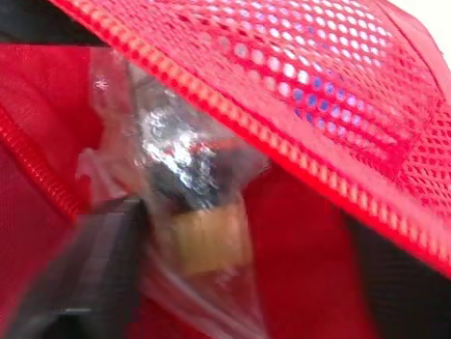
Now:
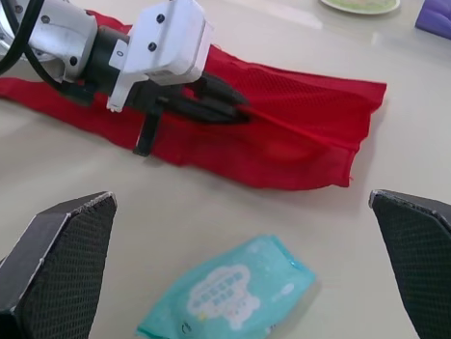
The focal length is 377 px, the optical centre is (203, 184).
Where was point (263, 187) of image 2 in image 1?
out of view
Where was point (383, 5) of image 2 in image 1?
out of view
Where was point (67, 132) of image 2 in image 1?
out of view
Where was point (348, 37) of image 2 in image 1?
out of view
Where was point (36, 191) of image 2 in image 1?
out of view
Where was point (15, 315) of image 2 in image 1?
on the gripper
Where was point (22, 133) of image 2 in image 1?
out of view
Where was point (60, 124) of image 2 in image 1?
out of view
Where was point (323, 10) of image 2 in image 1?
out of view
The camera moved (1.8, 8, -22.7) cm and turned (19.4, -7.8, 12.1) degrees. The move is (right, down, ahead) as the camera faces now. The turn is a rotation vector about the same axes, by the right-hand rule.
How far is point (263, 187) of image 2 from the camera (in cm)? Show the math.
In image 1: out of view, so can't triangulate
Depth by eye ≈ 28.7 cm
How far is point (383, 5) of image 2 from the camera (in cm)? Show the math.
In image 1: out of view, so can't triangulate
Depth by eye ≈ 51.6 cm
